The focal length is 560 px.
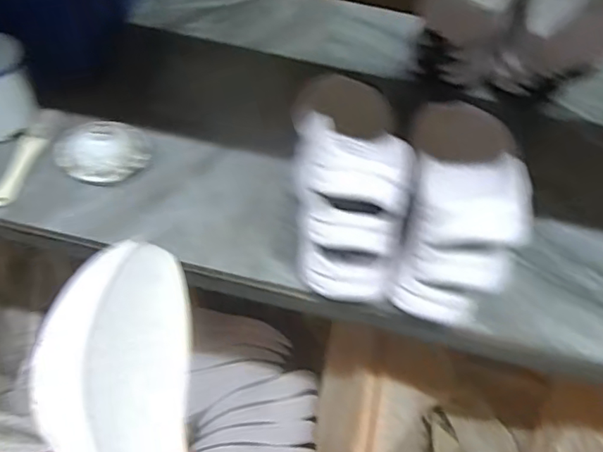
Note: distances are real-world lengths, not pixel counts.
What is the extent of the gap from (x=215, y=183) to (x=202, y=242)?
9.5 cm

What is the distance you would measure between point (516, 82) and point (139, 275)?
712 mm

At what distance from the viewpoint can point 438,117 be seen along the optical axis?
0.721 m

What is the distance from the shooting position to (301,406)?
125.5 centimetres

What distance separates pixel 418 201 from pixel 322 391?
2.758ft

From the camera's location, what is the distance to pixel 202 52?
0.900m

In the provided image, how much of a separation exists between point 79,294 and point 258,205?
33.2 centimetres

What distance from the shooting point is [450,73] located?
0.870 meters

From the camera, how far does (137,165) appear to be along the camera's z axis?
675mm

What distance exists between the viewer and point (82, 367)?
1.177ft

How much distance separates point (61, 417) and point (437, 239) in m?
0.349

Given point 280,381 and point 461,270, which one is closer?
point 461,270

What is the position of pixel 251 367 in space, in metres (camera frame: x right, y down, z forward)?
(-0.117, 0.329, 1.275)

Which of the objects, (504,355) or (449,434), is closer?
(504,355)

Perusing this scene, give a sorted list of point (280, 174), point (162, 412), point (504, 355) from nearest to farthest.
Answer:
point (162, 412) < point (504, 355) < point (280, 174)

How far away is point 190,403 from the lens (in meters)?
1.233

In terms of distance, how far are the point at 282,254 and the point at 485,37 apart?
1.659 ft

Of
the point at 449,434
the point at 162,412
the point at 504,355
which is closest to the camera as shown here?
the point at 162,412

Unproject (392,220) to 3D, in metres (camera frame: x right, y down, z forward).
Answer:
(0.085, -0.005, 0.531)

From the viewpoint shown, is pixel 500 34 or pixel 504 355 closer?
pixel 504 355

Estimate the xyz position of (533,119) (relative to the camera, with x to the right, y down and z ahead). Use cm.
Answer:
(34.7, -15.9, 86.9)

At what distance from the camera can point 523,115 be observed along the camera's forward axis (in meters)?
0.875

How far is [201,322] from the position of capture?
1.302m
